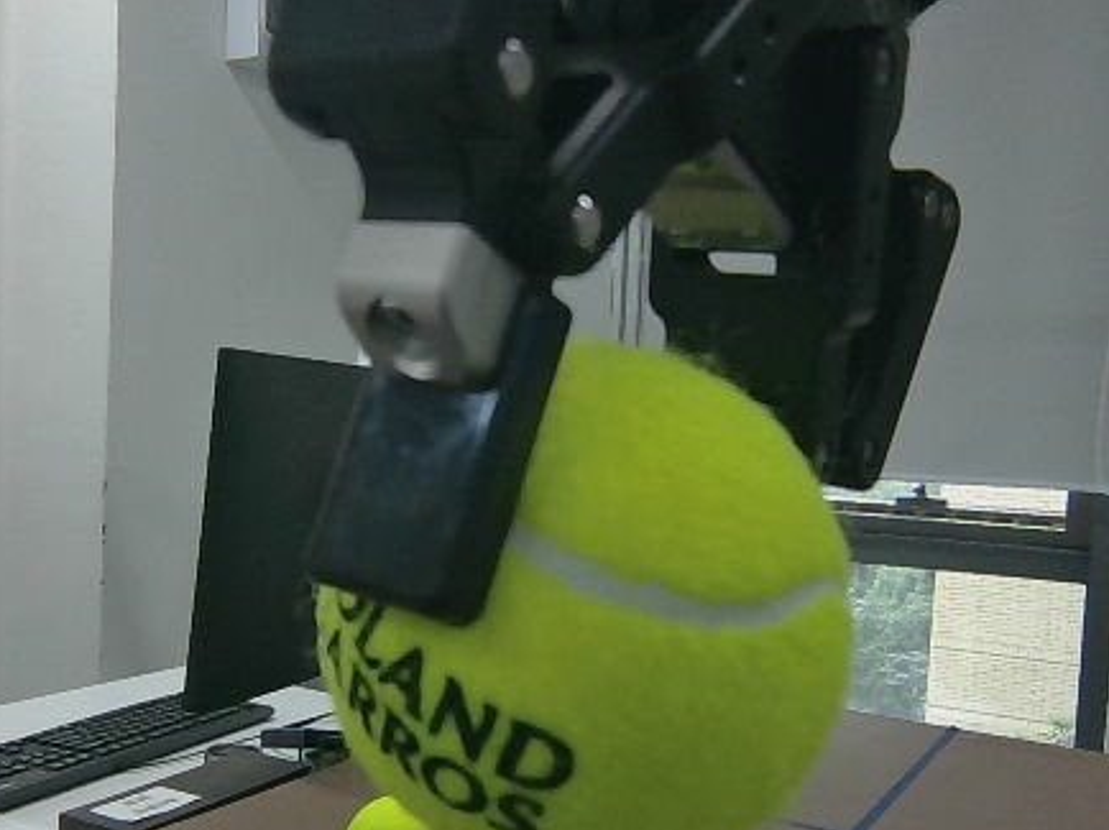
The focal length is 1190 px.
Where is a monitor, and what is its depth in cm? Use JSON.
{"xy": [279, 404], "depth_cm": 108.6}
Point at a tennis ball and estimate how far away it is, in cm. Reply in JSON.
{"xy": [637, 701], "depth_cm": 13.5}
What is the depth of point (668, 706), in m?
0.136
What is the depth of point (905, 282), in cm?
20.9
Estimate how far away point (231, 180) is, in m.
2.623
